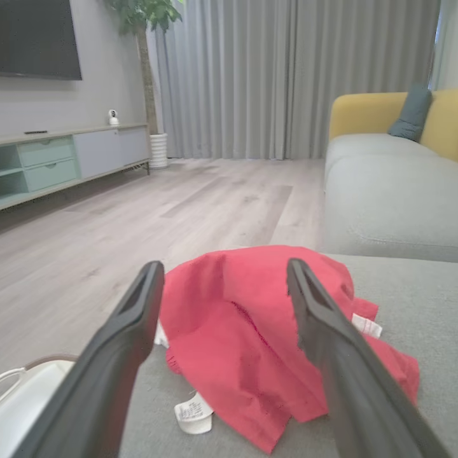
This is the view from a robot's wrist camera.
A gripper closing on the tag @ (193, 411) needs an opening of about 2.9 cm.
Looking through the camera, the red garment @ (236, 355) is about 26.0 cm away.
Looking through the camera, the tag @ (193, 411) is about 26.4 cm away.
